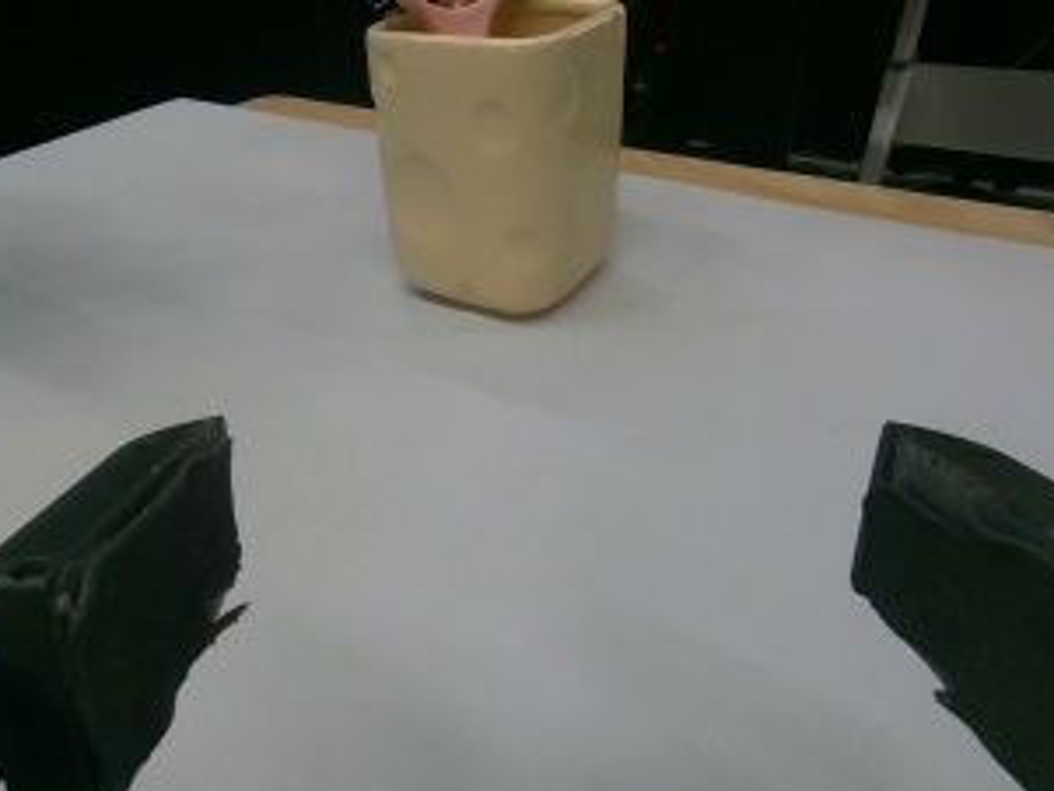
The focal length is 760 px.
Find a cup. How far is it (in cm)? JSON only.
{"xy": [502, 103], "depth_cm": 26.7}
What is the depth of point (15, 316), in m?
0.360
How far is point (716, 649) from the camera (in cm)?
19.3
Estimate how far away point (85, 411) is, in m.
0.294
